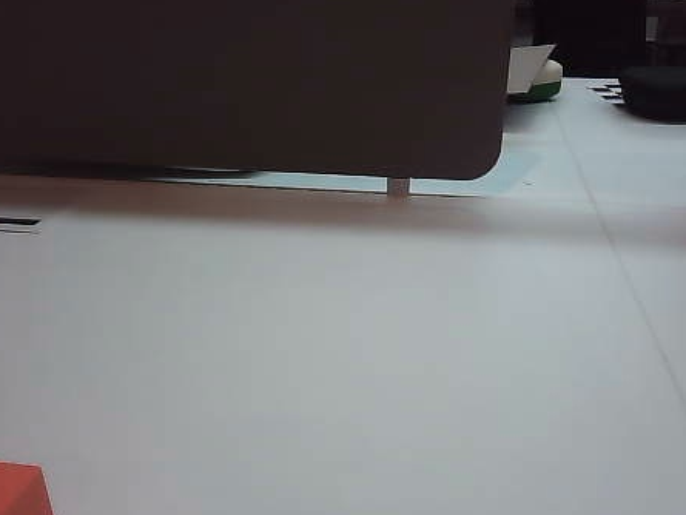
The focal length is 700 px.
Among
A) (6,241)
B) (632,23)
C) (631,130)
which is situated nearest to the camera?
(6,241)

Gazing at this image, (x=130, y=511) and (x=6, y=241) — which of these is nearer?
(x=130, y=511)

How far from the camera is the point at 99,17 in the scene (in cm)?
70.6

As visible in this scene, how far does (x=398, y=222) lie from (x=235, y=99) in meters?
0.207

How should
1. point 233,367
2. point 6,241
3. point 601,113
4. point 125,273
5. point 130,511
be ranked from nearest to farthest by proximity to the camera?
point 130,511 → point 233,367 → point 125,273 → point 6,241 → point 601,113

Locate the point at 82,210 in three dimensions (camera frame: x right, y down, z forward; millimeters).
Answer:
(-254, -45, 709)

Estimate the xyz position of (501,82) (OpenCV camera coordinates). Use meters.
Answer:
(0.154, -0.169, 0.681)

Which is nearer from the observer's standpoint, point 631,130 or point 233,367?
point 233,367

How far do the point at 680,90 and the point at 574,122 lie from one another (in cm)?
15.3

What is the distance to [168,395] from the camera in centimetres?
42.0

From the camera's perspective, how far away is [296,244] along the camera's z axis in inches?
25.02

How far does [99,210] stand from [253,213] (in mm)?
150

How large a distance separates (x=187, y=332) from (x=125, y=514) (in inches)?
6.85

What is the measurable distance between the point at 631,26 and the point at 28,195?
2.891m

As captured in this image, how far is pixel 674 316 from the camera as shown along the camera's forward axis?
0.510 meters

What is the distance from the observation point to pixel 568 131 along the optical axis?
1.018m

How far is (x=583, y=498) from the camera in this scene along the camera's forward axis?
1.105ft

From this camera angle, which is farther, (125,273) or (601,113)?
(601,113)

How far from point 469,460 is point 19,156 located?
0.625 meters

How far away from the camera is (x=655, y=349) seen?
467 mm

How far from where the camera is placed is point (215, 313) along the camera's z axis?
1.688ft

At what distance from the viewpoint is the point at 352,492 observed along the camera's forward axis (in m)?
0.342

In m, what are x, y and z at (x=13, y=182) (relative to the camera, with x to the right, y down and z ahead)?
(-0.352, -0.079, 0.781)
